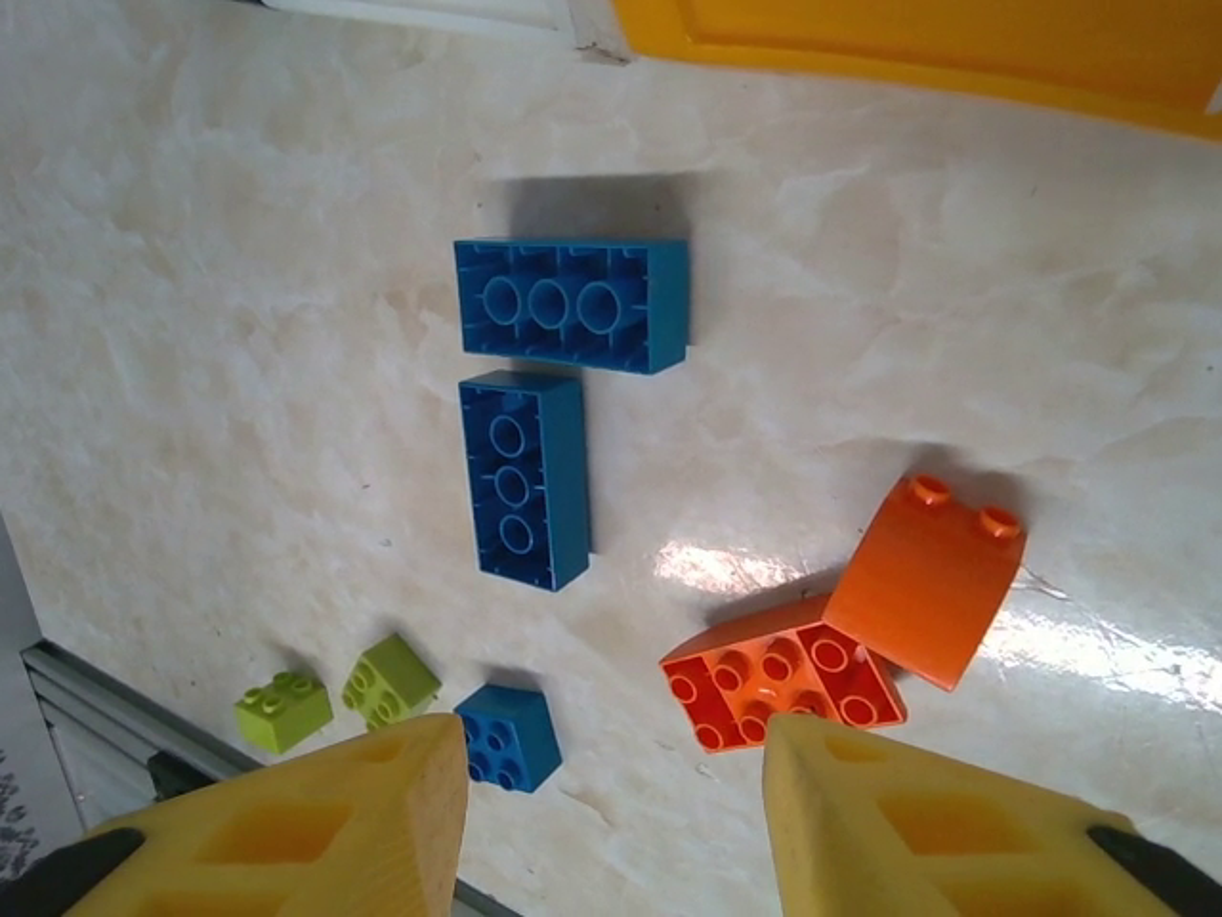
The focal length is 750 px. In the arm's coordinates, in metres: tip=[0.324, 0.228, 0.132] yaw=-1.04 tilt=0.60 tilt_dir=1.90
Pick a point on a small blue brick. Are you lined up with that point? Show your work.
Small blue brick: at (508, 736)
Where the gripper would land if it went straight down: (883, 473)
Offset right in the picture ≈ -0.115 m
Offset up in the picture ≈ -0.118 m
Picture right, in the arm's axes = (cos(yaw), sin(yaw)) = (cos(-1.04), sin(-1.04)) = (0.506, -0.862)
Picture up, in the arm's axes = (-sin(yaw), cos(yaw)) = (0.862, 0.506)
Move = offset right · picture right + offset up · picture up = -0.115 · (0.506, -0.862) + (-0.118) · (0.862, 0.506) = (-0.160, 0.039) m
New position = tip + move = (0.324, 0.228) + (-0.160, 0.039) = (0.164, 0.267) m
Length of the move = √((-0.160)² + 0.039²) = 0.165 m
Lined up (within 0.02 m)? 0.165 ≥ 0.02, so no
